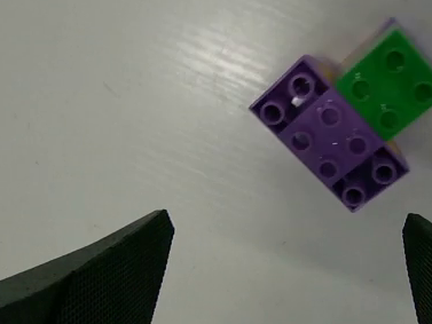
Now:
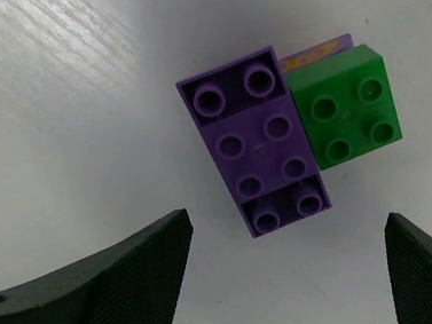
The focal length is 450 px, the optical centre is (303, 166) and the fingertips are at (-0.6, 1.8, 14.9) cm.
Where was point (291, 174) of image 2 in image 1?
[356, 151]
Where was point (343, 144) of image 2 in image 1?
[391, 114]
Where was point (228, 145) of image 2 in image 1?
[299, 141]
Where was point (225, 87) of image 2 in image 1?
[280, 98]
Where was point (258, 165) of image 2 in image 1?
[327, 150]
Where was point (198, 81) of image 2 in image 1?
[261, 101]
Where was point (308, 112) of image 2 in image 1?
[350, 96]
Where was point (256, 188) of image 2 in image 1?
[333, 170]
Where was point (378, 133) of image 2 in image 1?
[420, 94]
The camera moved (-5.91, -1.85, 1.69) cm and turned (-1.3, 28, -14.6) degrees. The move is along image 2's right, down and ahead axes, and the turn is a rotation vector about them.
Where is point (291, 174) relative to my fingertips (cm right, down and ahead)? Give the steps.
In image 1: (356, 151)
Lens distortion: small
With the camera's turn undone = (356, 151) rotated by (1.3, -28, 14.6) degrees = (134, 125)
Shift in x = 134 − 291 = -157 px
Pixels from centre = 134 − 303 = -169 px
Depth = (focal length × move right − pixels from centre × move ahead) ÷ shift = (450 × (-5.91) − (-169) × 1.69) ÷ (-157) = (-2659.5 − (-285.61)) ÷ (-157) = -2373.89 ÷ (-157) = 15.1 cm
Right of the camera = (x − centre x) × depth ÷ focal length = (291 − 303) × 15.1 ÷ 450 = -0.4 cm
Down from the camera = (y − centre y) × depth ÷ focal length = (174 − 166) × 15.1 ÷ 450 = 0.3 cm
From the fingertips = (right, down, depth) − fingertips = (-0.4, 0.3, 15.1) − (-0.6, 1.8, 14.9) = (0.2, -1.5, 0.2) cm
Between the fingers? maybe
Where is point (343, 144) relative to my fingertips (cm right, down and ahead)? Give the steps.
In image 1: (391, 114)
Lens distortion: small
With the camera's turn undone = (391, 114) rotated by (1.3, -28, 14.6) degrees = (181, 98)
Shift in x = 181 − 343 = -162 px
Pixels from centre = 181 − 303 = -122 px
Depth = (focal length × move right − pixels from centre × move ahead) ÷ shift = (450 × (-5.91) − (-122) × 1.69) ÷ (-162) = (-2659.5 − (-206.18)) ÷ (-162) = -2453.32 ÷ (-162) = 15.1 cm
Right of the camera = (x − centre x) × depth ÷ focal length = (343 − 303) × 15.1 ÷ 450 = 1.3 cm
Down from the camera = (y − centre y) × depth ÷ focal length = (144 − 166) × 15.1 ÷ 450 = -0.7 cm
From the fingertips = (right, down, depth) − fingertips = (1.3, -0.7, 15.1) − (-0.6, 1.8, 14.9) = (1.9, -2.5, 0.2) cm
Between the fingers? no
